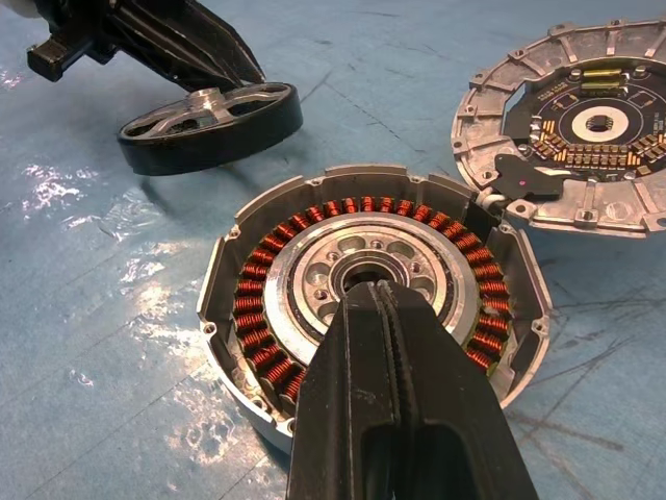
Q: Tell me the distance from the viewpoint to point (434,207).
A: 14.7 centimeters.
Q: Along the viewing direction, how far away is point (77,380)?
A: 13.9 centimeters.
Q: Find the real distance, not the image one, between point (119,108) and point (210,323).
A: 21.1 centimeters.
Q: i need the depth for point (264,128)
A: 17.6 centimeters.
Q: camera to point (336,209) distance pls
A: 14.7 centimeters.
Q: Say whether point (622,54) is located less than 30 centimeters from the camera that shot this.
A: Yes.
